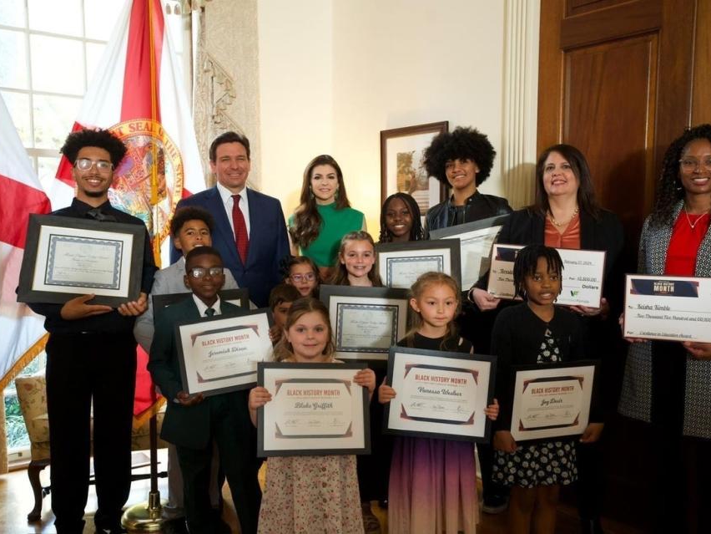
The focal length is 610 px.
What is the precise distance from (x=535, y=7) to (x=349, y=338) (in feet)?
7.89

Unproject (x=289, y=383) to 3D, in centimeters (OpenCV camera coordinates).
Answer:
(-24, 43, 226)

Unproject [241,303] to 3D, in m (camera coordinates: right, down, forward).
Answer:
(-0.51, 0.16, 2.72)

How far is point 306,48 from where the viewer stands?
535 centimetres

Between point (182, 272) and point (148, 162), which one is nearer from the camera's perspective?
point (182, 272)

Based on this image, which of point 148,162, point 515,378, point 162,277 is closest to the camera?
point 515,378

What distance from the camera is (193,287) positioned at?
2.62 meters

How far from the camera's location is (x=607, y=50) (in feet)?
11.0

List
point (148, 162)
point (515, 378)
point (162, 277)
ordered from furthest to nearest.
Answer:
point (148, 162)
point (162, 277)
point (515, 378)

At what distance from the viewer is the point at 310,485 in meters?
2.34

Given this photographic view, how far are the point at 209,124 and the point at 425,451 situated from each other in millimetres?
3233

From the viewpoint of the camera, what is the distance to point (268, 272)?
3464 mm

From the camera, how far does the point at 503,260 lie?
279cm

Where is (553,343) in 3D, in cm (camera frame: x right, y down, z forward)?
(81, 31, 250)

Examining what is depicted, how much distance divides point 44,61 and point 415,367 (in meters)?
3.82

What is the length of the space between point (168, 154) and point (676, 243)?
9.10ft

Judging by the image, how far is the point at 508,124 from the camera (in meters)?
3.88

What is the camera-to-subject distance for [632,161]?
327 cm

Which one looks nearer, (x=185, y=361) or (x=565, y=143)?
(x=185, y=361)

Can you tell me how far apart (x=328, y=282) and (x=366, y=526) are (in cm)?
125

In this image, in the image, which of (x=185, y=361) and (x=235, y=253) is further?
(x=235, y=253)

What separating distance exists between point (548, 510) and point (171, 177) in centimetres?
272

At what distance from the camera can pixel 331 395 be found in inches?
89.6
